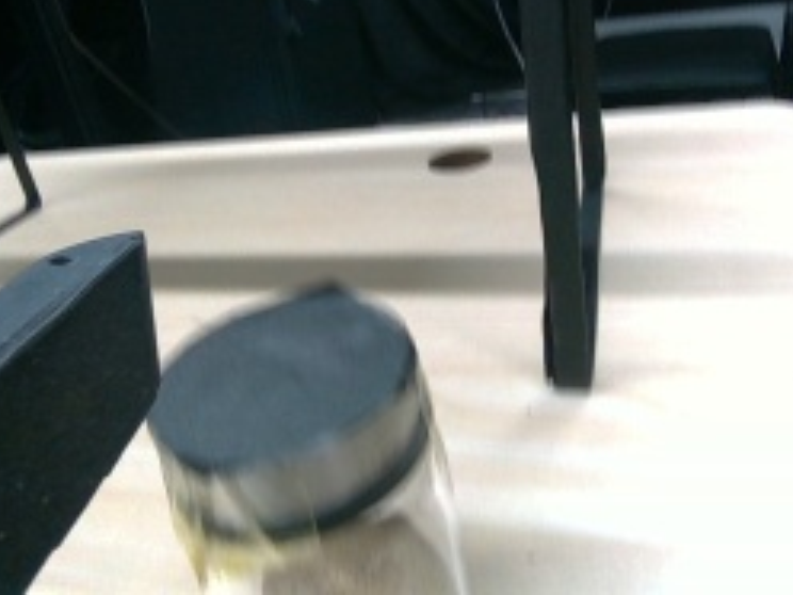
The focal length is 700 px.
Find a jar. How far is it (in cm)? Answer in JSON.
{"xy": [292, 427], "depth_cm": 12.4}
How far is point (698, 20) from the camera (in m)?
1.785
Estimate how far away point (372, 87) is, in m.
2.482
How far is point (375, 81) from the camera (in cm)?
250.1
